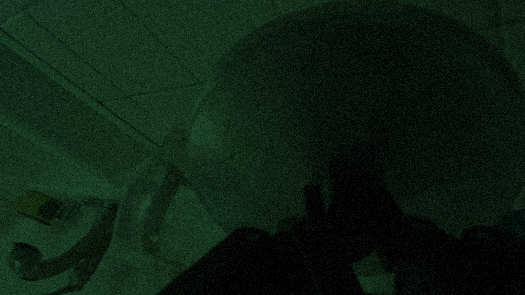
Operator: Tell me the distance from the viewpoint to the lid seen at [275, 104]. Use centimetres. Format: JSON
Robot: {"answer_cm": 15.4}
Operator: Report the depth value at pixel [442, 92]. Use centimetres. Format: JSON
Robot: {"answer_cm": 13.6}
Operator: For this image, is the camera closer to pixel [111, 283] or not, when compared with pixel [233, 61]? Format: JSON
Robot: {"answer": false}
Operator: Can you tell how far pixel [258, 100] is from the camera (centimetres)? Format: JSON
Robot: {"answer_cm": 15.5}
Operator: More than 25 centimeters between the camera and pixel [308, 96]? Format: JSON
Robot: {"answer": false}
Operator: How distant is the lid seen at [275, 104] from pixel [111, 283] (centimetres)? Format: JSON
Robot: {"answer_cm": 95.4}
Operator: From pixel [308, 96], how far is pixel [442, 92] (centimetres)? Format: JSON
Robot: {"answer_cm": 4.9}
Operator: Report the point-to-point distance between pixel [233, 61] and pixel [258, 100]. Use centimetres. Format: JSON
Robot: {"answer_cm": 1.9}
